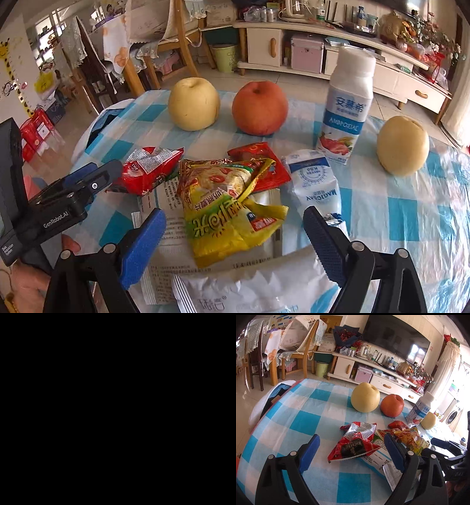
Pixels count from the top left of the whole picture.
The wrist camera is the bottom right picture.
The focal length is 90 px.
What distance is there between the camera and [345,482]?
10.8 cm

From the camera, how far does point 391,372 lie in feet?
3.77

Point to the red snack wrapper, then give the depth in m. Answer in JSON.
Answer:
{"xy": [354, 446], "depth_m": 0.121}

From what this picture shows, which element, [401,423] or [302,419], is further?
[401,423]

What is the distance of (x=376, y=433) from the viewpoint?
7.52 inches

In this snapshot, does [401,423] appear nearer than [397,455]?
No

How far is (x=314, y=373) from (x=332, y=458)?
1.58 m

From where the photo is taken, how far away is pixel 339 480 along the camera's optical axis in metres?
0.11

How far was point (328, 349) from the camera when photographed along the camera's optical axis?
109.7 centimetres

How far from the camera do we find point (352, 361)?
1.11 meters

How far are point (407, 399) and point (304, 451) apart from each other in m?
1.72

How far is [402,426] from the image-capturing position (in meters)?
0.22

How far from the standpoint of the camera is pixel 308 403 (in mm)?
215

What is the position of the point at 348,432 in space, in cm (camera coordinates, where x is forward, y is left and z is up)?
(14.5, 0.5, -3.7)

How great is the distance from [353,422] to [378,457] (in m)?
0.08

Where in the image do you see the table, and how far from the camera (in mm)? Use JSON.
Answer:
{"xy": [297, 408], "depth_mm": 190}

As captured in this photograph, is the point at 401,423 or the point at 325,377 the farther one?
the point at 325,377

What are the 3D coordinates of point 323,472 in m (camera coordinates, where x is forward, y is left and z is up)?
(0.111, 0.044, -0.098)

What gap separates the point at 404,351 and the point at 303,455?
1764 mm
